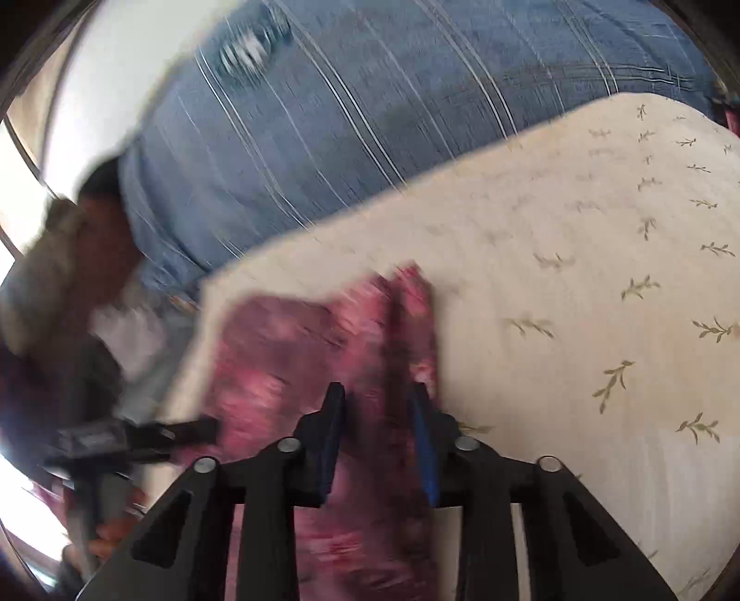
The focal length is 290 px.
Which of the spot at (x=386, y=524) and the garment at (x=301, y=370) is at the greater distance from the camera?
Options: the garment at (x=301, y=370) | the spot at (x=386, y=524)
the garment at (x=301, y=370)
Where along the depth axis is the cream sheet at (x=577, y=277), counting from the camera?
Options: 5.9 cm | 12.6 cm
12.6 cm
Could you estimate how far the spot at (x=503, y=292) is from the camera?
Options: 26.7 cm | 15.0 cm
15.0 cm
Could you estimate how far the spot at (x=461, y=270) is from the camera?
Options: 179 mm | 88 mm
179 mm
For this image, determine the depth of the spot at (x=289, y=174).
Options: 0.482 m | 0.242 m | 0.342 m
0.342 m
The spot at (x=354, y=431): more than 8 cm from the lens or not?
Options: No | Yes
Yes
